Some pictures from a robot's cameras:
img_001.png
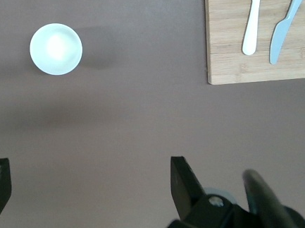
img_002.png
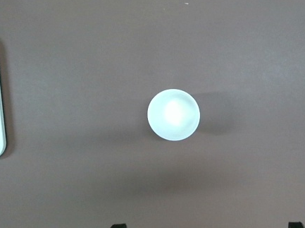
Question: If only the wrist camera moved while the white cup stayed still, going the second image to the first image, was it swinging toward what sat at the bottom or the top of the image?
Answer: the bottom

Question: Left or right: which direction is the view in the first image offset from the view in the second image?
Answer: right

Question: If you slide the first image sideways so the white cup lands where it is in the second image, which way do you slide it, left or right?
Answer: right

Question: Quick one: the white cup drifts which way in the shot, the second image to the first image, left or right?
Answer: left

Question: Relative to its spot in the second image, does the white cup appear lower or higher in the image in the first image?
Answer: higher

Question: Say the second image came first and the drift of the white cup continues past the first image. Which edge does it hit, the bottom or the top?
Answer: the top

